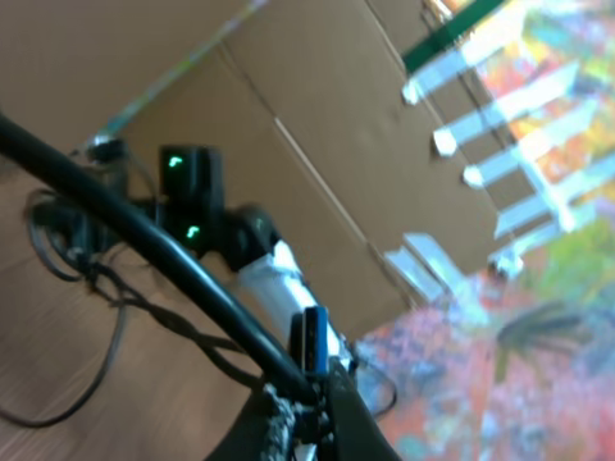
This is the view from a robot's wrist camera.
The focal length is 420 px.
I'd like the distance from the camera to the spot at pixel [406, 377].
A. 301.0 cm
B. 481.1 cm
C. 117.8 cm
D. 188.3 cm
C.
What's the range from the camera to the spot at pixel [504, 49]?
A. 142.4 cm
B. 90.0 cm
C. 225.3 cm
B.
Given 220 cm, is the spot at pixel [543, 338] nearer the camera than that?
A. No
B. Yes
B.
